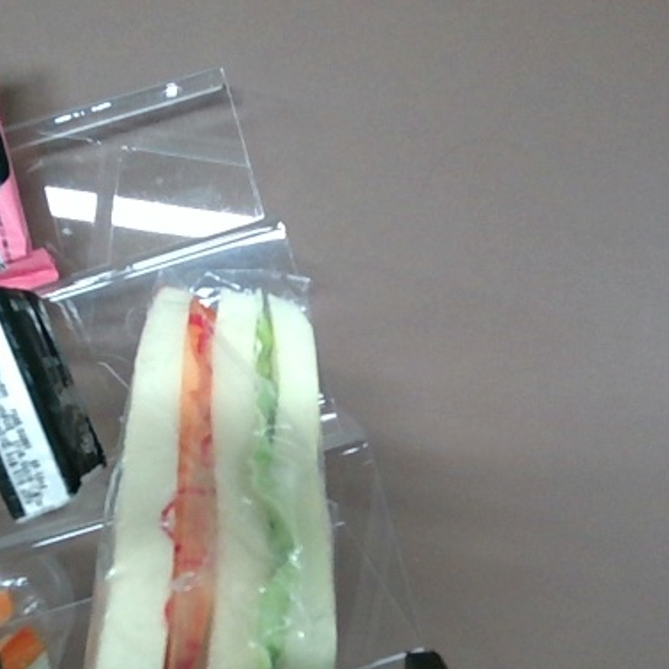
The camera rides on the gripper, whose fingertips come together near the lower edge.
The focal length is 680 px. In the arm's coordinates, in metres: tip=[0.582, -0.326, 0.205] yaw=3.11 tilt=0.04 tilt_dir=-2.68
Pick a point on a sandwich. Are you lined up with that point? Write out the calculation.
Sandwich: at (213, 600)
Where the gripper would land: (211, 659)
Gap right in the picture ~ 0.001 m
Gap up in the picture ~ 0.019 m
Picture right, in the arm's axes = (cos(yaw), sin(yaw)) = (cos(3.11), sin(3.11)) = (-1.000, 0.032)
Picture up, in the arm's axes = (-sin(yaw), cos(yaw)) = (-0.032, -1.000)
Move = gap right * picture right + gap up * picture up = 0.001 * (-1.000, 0.032) + 0.019 * (-0.032, -1.000) = (-0.002, -0.019) m
Target = tip + move = (0.582, -0.326) + (-0.002, -0.019) = (0.580, -0.345) m
Distance to move = sqrt((-0.002)**2 + (-0.019)**2) = 0.019 m
Lined up (within 0.02 m)? 0.019 < 0.02, so yes
